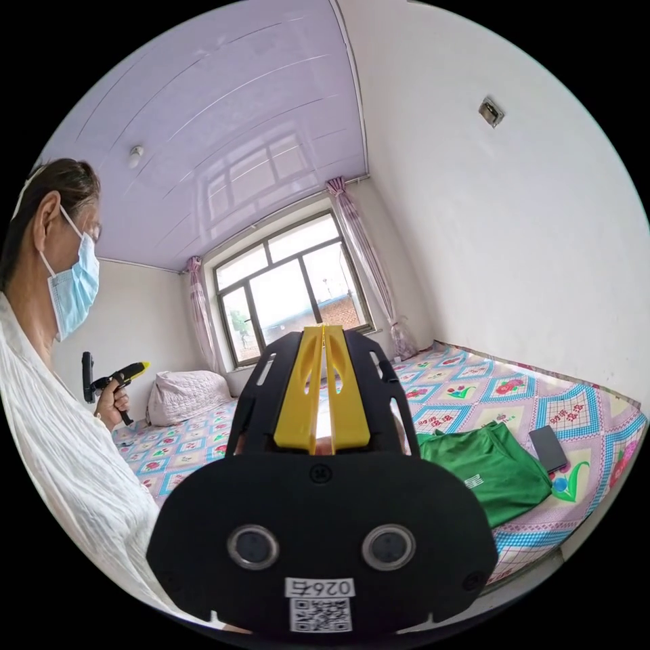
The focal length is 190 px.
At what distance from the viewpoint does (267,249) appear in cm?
280.8

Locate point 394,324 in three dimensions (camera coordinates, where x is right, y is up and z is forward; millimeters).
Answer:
(797, 80, 2151)

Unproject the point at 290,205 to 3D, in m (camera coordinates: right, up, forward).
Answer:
(-0.525, 1.835, 2.425)

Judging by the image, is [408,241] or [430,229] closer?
[430,229]

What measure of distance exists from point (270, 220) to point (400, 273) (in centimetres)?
201.2

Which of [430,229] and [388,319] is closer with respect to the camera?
[430,229]

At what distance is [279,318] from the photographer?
2798 millimetres

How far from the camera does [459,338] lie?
147.7cm

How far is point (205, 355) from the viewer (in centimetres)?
280.2

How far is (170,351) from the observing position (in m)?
2.52

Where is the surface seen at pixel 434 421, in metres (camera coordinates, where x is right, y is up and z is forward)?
(0.505, -0.419, 0.752)

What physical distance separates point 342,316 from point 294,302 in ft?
2.40

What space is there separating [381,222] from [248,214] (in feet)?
6.11

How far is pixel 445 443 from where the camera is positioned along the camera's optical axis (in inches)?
20.89

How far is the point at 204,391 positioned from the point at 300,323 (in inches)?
67.99

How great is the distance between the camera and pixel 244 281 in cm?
290.8

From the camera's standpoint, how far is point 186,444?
45.55 inches

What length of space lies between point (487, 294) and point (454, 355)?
0.79 meters

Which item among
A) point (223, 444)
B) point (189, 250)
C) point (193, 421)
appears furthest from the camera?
point (189, 250)

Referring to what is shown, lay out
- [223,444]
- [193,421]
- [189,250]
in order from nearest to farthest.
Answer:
[223,444] < [193,421] < [189,250]

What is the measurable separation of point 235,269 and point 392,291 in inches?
100.38

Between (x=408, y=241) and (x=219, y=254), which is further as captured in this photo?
(x=219, y=254)

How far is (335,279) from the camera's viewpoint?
101.73 inches
